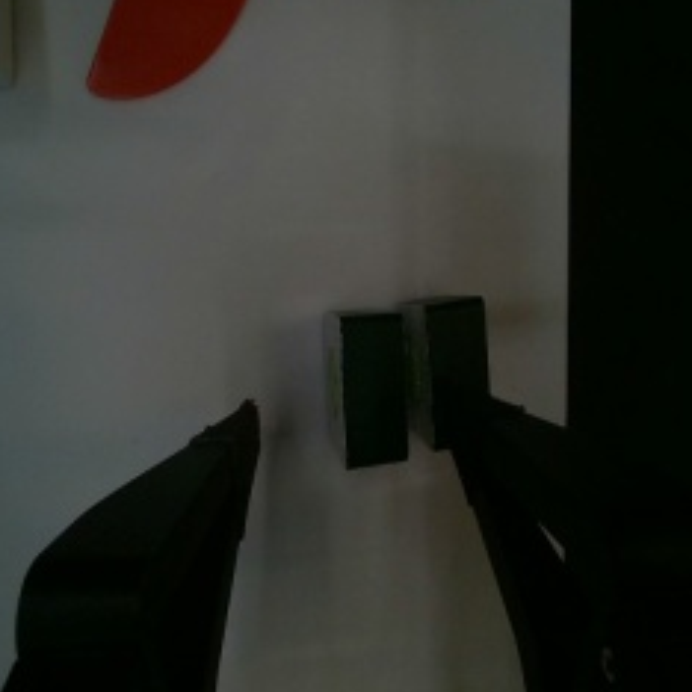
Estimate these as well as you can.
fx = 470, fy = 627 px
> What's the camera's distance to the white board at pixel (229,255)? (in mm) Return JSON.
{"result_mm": 170}
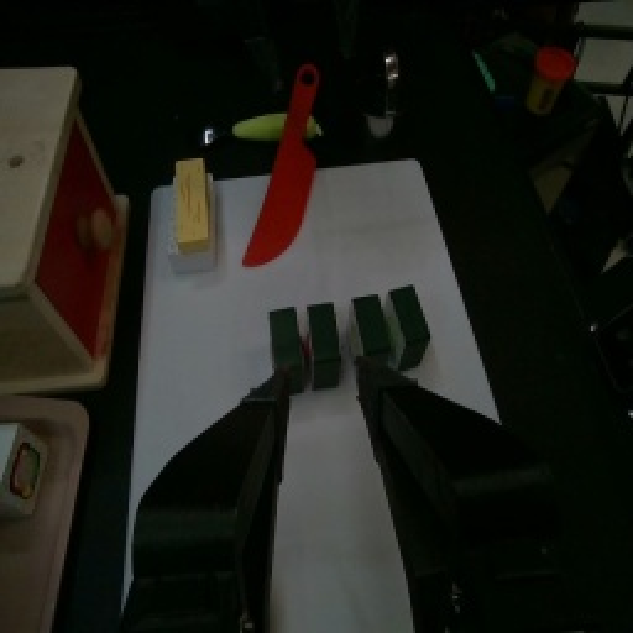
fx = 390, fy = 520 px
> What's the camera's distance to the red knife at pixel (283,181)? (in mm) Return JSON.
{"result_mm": 370}
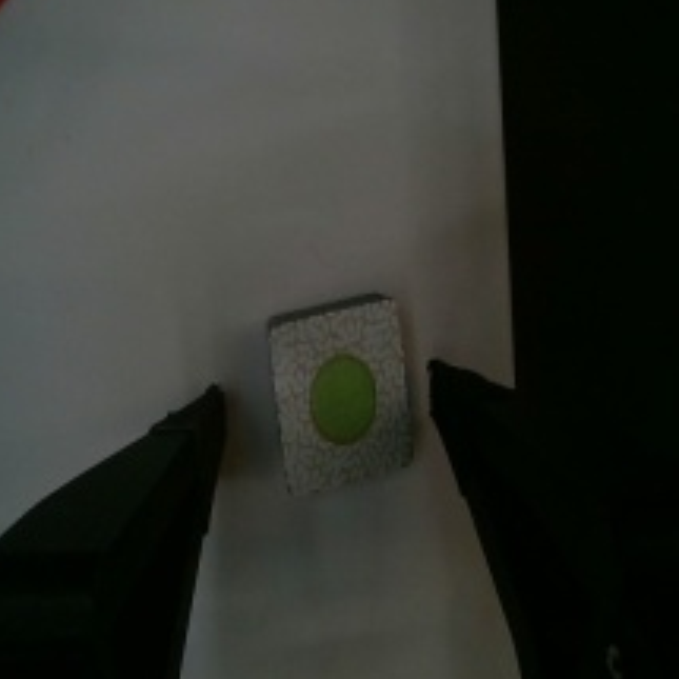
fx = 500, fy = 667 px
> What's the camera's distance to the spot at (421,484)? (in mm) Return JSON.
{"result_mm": 168}
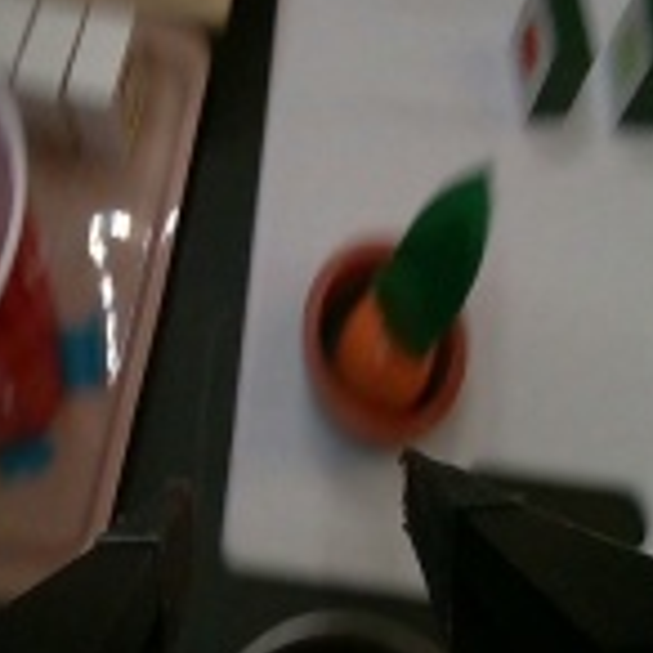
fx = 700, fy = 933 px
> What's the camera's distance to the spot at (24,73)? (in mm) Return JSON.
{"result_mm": 288}
